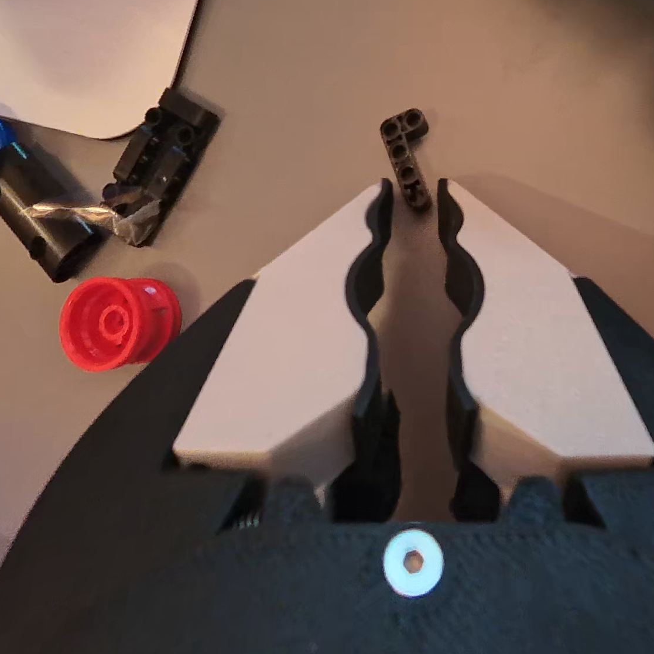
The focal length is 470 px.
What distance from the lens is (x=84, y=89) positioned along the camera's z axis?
193 mm

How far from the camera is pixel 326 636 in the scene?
0.169 feet

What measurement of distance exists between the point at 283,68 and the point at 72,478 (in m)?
0.146

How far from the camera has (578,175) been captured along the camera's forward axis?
12.7 centimetres

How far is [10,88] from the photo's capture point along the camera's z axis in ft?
0.682

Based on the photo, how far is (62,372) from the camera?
0.209m

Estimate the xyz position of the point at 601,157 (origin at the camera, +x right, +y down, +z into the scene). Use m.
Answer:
(0.084, -0.052, 0.123)

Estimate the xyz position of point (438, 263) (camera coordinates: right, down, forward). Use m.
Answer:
(0.037, -0.022, 0.147)

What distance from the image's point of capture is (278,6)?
0.162m

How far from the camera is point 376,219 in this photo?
4.53 inches

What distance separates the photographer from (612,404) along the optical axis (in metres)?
0.066

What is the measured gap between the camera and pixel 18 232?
201mm

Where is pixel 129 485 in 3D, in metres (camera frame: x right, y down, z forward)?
(-0.023, 0.018, 0.071)
